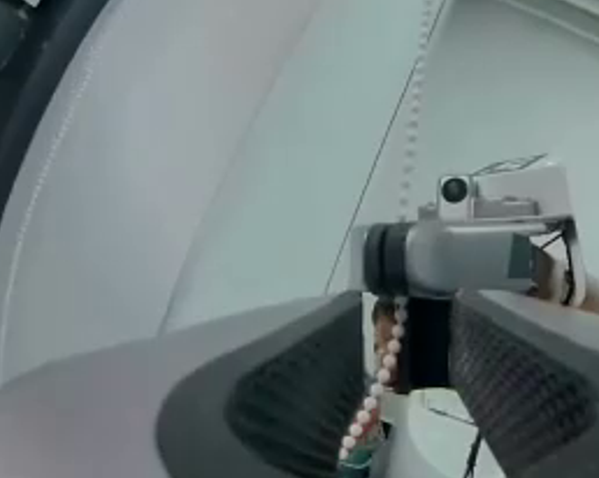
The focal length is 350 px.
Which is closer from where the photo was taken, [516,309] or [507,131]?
[516,309]

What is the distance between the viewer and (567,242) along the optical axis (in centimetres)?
15.6

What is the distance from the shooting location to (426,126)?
1.693 m

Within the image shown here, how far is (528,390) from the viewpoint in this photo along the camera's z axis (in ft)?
0.261

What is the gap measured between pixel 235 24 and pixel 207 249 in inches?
7.57

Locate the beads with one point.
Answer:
(363,423)

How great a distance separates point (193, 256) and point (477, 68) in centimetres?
189.5

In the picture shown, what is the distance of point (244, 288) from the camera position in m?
0.456

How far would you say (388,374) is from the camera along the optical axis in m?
0.180

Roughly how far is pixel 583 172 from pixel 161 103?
80.14 inches

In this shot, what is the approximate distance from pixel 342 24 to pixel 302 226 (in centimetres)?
32.8

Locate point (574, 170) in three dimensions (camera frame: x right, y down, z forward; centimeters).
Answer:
(146.6, -29.1, 149.7)

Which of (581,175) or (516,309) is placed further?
(581,175)

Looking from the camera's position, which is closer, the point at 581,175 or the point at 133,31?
the point at 133,31

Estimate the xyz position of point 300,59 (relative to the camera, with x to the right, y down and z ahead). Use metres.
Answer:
(-0.006, -0.153, 0.283)

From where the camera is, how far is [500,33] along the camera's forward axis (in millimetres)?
1524

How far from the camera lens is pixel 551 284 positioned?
16.9cm

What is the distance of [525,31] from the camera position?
1479 millimetres
